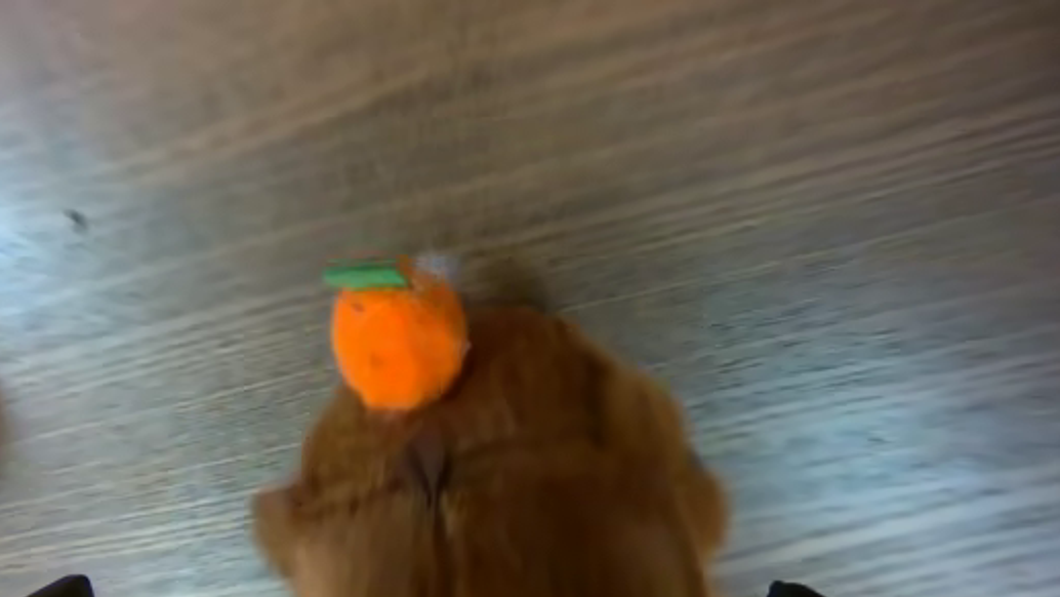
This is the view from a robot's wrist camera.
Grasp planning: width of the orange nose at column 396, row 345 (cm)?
Roughly 2.1 centimeters.
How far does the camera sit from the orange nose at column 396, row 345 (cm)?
About 9.5 centimeters from the camera.
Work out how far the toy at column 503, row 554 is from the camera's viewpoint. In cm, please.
8.7 centimeters, roughly.
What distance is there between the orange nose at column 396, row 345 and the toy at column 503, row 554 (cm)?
Close to 3.2 centimeters.
